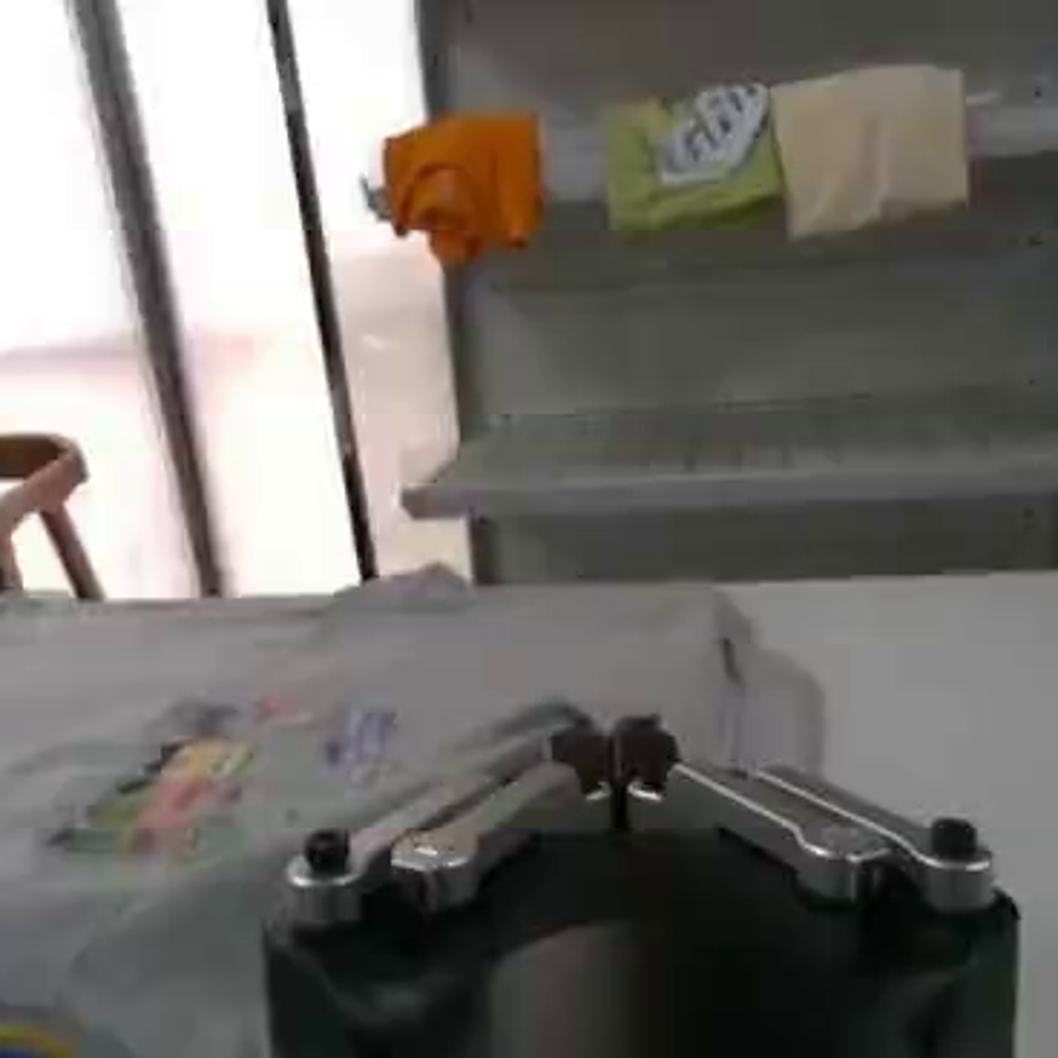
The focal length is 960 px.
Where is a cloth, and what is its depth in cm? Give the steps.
Location: (866, 122)
Edges: (779, 159), (965, 135)
Apparent size = √((965 − 779)² + (159 − 135)²) = 188 px
Actual size ≈ 19.3 cm
Depth = focal length × actual size ÷ apparent size = 960 × 19.3 ÷ 188 = 98.6 cm
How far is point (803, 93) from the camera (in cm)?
101.4
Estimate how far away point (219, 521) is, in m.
1.990
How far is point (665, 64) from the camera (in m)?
1.387
